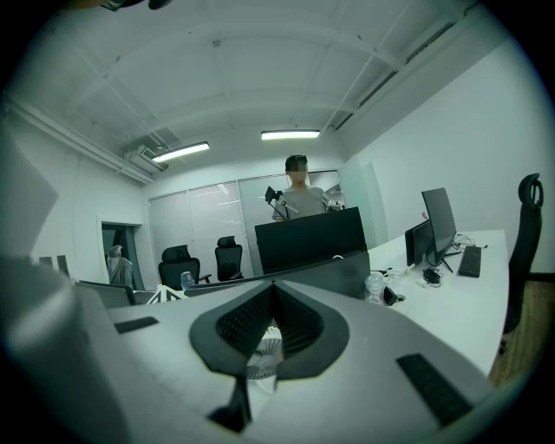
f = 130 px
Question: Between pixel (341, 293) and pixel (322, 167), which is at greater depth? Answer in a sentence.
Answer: Comparing how far pixel (341, 293) and pixel (322, 167) are from the camera, the farther is pixel (322, 167).

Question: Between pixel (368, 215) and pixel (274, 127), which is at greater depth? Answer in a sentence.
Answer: Comparing how far pixel (368, 215) and pixel (274, 127) are from the camera, the farther is pixel (274, 127).

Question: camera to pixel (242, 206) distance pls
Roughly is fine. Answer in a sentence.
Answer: Along the camera's viewing axis, pixel (242, 206) is 274 cm out.

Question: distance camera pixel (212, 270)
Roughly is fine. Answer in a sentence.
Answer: Seen from the camera, pixel (212, 270) lies at a depth of 256 cm.

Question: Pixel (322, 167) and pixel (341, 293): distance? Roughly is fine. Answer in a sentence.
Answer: Taking depth into account, pixel (322, 167) and pixel (341, 293) are 309 cm apart.

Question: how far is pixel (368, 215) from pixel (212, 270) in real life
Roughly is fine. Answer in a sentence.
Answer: From pixel (212, 270) to pixel (368, 215) it is 347 cm.

